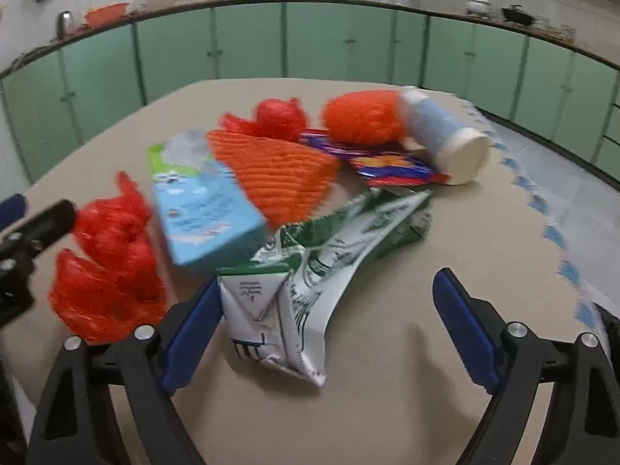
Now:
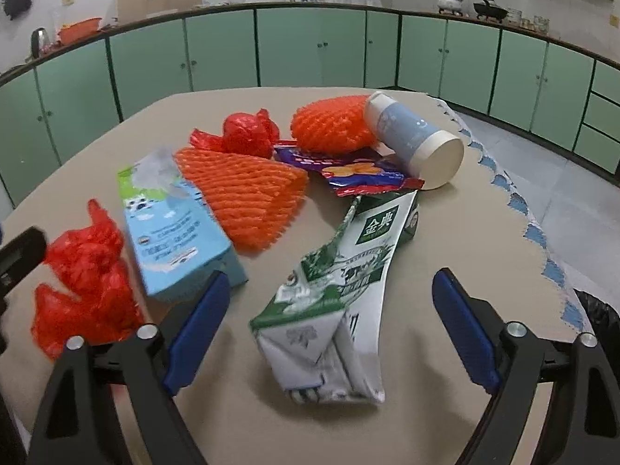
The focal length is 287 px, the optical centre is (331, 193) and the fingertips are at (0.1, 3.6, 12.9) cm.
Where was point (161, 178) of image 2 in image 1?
[193, 155]
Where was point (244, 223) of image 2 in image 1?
[275, 202]
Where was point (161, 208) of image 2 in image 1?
[192, 184]
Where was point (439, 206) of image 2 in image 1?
[462, 202]
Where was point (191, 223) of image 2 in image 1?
[222, 199]
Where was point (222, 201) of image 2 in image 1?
[254, 181]
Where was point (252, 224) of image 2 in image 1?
[284, 204]
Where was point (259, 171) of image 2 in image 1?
[292, 154]
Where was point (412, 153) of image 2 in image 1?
[440, 148]
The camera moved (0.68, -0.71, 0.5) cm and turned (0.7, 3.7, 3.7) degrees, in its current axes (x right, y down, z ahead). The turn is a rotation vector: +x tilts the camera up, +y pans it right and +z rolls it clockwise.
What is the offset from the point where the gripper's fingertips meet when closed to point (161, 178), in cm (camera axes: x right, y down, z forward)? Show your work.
Same point in image 1: (193, 155)
Lens distortion: large, but it has little effect on this depth
With the camera's turn undone = (193, 155) rotated by (-0.7, -3.7, -3.7) degrees = (167, 167)
Shift in y = 167 − 178 = -11 px
Pixels from centre = 167 − 193 = -26 px
Depth = (focal length × move down − pixels from centre × move ahead) / shift = (287 × (-0.71) − (-26) × 0.5) / (-11) = (-203.77 − (-13)) / (-11) = -190.77 / (-11) = 17.3 cm
Right of the camera ≈ -11.7 cm
Down from the camera ≈ -1.0 cm
Offset = (right, down, depth) − fingertips = (-11.7, -1.0, 17.3) − (0.1, 3.6, 12.9) = (-11.8, -4.6, 4.4) cm
If I closed now, would that point be between the fingertips? no
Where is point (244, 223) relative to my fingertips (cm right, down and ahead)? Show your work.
Same point in image 1: (275, 202)
Lens distortion: too large to triangulate
Estimated depth ≈ 16.5 cm
Right of the camera ≈ -5.2 cm
Down from the camera ≈ 1.8 cm
Offset = (right, down, depth) − fingertips = (-5.2, 1.8, 16.5) − (0.1, 3.6, 12.9) = (-5.3, -1.8, 3.6) cm
If I closed now, would that point be between the fingertips? no
